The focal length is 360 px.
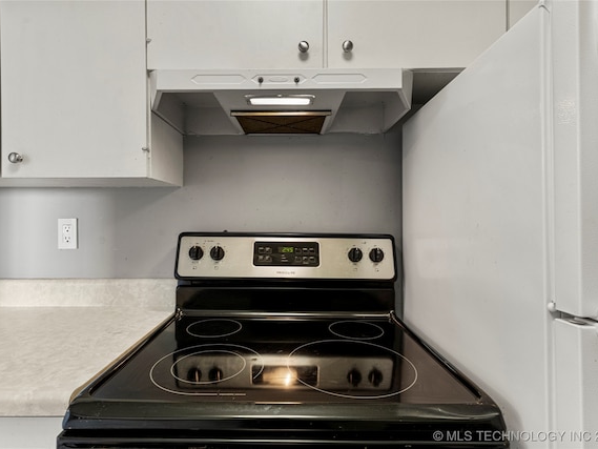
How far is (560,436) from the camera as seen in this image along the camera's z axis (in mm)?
502

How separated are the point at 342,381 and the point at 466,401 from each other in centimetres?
22

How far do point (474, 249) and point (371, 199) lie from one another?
0.62 metres

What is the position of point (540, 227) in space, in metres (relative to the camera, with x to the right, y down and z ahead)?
(0.34, 0.00, 0.53)

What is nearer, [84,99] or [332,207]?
[84,99]

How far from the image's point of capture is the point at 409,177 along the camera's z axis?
1.16 meters

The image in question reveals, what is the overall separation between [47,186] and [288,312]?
0.95 m

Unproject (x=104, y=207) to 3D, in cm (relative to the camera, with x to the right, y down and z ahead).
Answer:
(-71, -6, 131)

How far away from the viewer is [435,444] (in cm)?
59

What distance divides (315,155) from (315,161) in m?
0.02

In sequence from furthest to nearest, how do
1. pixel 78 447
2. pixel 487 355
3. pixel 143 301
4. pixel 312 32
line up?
pixel 143 301
pixel 312 32
pixel 487 355
pixel 78 447

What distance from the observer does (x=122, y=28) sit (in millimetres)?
967

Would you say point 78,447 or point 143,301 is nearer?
point 78,447

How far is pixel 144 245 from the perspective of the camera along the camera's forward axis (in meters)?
1.32

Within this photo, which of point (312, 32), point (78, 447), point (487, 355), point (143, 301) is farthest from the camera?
point (143, 301)

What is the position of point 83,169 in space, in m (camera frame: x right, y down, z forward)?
(-0.59, -0.15, 0.99)

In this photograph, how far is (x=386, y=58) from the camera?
962 mm

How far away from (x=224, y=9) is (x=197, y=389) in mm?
921

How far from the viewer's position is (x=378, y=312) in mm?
1204

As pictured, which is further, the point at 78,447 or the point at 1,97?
the point at 1,97

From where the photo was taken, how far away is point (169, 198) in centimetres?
132

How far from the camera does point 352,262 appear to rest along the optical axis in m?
1.21

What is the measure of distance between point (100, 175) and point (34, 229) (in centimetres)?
55
